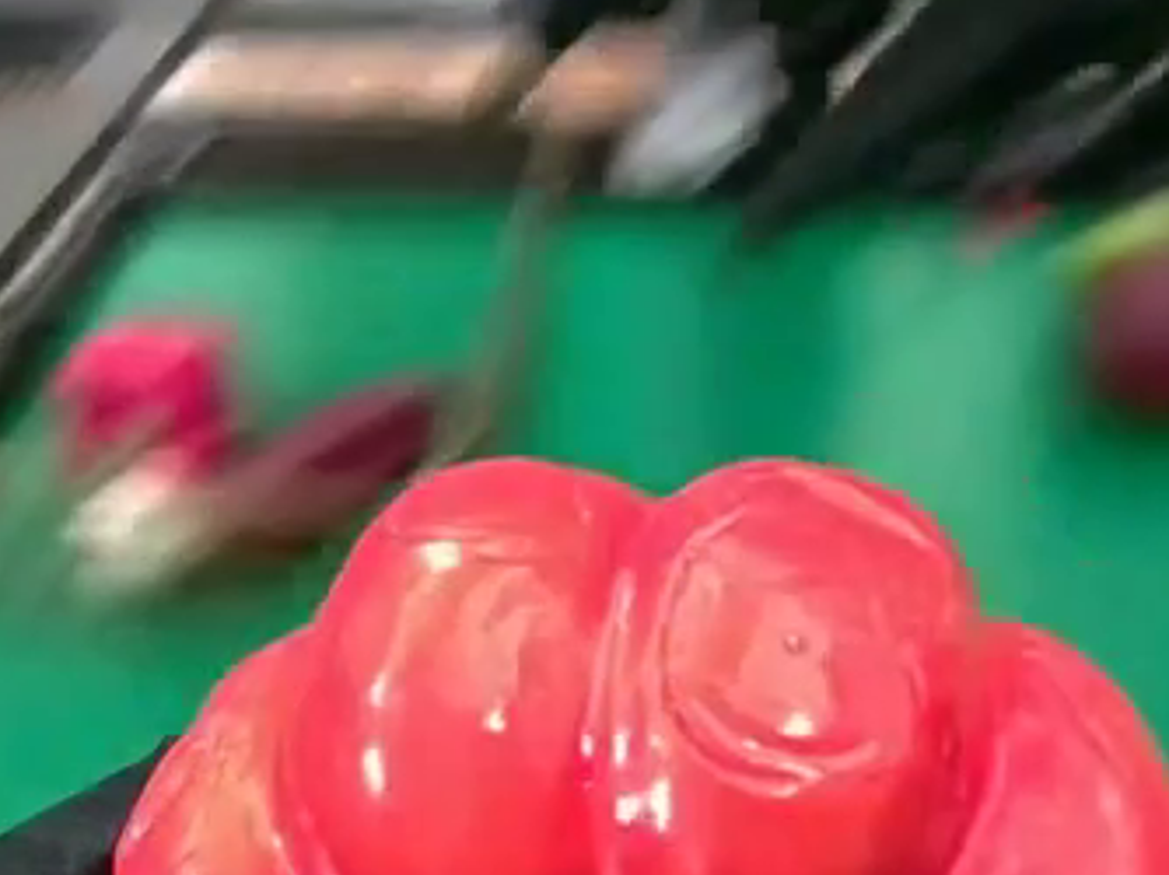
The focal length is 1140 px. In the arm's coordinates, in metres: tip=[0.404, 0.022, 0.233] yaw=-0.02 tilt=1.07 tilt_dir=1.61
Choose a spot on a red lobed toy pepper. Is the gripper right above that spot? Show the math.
Red lobed toy pepper: pixel (677, 824)
Where the gripper would land: (632, 789)
Gap right in the picture ≈ 0.003 m
Gap up in the picture ≈ -0.027 m
Picture right, in the arm's axes = (cos(yaw), sin(yaw)) = (cos(-0.02), sin(-0.02)) = (1.000, -0.020)
Picture up, in the arm's axes = (-sin(yaw), cos(yaw)) = (0.020, 1.000)
Move = gap right × picture right + gap up × picture up = 0.003 × (1.000, -0.020) + (-0.027) × (0.020, 1.000) = (0.002, -0.027) m
New position = tip + move = (0.404, 0.022) + (0.002, -0.027) = (0.406, -0.005) m
Distance to move = √(0.002² + (-0.027)²) = 0.027 m
Lined up (within 0.02 m)? 0.027 ≥ 0.02, so no
